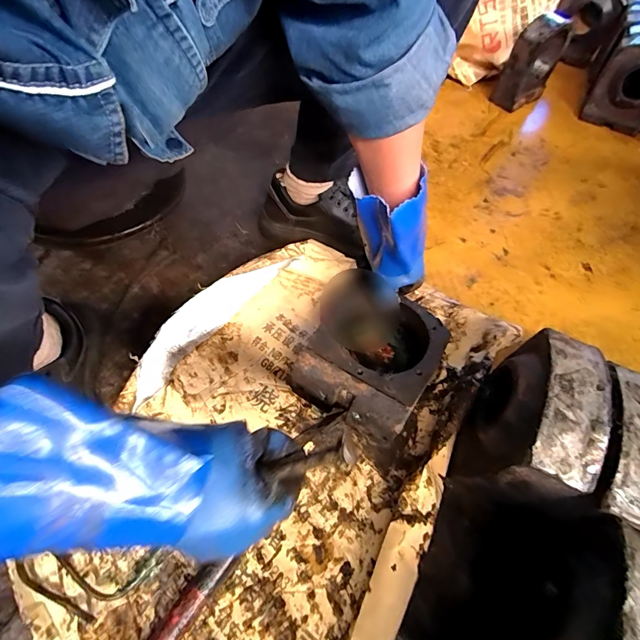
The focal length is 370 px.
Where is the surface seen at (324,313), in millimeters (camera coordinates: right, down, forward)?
(6, -10, 573)

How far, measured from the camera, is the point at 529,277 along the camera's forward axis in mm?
657

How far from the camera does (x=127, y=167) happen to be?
0.451 meters

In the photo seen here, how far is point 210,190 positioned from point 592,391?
68.2cm

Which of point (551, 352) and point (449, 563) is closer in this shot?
point (551, 352)

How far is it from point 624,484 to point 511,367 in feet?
0.434

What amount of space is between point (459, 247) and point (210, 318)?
462 mm

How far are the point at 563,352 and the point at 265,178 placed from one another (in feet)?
2.001

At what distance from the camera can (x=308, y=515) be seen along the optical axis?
0.441 metres

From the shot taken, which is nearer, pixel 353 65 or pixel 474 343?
pixel 353 65

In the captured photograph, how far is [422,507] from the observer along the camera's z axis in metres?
0.414

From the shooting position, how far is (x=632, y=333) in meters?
0.607

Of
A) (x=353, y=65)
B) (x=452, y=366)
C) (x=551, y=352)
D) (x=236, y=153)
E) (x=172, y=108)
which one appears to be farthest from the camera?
(x=236, y=153)

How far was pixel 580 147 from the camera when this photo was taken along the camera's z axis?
919 millimetres

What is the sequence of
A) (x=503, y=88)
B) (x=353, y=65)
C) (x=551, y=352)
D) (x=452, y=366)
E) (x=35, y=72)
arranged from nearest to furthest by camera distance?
(x=35, y=72), (x=353, y=65), (x=551, y=352), (x=452, y=366), (x=503, y=88)

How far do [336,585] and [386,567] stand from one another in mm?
64

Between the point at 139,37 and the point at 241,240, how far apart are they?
18.83 inches

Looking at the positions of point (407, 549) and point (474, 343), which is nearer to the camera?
point (407, 549)

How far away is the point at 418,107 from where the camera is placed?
1.023 feet

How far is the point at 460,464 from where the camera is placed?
0.444 m

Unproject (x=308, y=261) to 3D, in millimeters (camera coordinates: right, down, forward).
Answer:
(-19, -92, 592)

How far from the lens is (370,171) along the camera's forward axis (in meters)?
0.382

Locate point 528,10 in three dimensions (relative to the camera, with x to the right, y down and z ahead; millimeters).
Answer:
(507, -756, 908)
